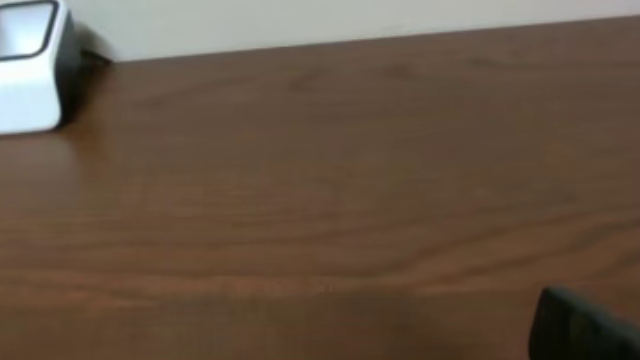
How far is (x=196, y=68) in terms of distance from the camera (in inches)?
21.78

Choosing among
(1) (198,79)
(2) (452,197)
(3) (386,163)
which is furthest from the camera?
(1) (198,79)

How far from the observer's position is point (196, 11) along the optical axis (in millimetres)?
552

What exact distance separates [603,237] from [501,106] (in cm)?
14.6

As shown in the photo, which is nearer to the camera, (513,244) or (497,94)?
(513,244)

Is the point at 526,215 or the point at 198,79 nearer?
the point at 526,215

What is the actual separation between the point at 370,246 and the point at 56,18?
33.7 centimetres

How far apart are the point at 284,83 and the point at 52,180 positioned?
0.707 feet

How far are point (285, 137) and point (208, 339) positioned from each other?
0.628 ft

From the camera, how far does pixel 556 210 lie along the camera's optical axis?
0.371 meters

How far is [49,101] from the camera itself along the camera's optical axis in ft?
1.473

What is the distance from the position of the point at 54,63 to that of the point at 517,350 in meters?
0.385

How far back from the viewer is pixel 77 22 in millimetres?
549

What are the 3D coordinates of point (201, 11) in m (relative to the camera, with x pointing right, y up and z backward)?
(-0.116, 0.165, -0.552)

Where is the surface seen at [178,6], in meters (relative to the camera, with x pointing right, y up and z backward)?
(-0.139, 0.171, -0.548)

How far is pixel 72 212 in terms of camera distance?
0.385m

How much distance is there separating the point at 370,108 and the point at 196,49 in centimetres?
20.6

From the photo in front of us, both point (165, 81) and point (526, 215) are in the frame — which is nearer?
point (526, 215)

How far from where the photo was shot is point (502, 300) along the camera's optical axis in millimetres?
319

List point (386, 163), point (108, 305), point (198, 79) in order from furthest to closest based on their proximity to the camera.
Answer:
1. point (198, 79)
2. point (386, 163)
3. point (108, 305)

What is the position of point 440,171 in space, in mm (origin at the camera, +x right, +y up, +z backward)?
(78, 7, -407)

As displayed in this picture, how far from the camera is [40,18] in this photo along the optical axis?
47.6 centimetres

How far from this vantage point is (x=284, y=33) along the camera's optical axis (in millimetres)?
571
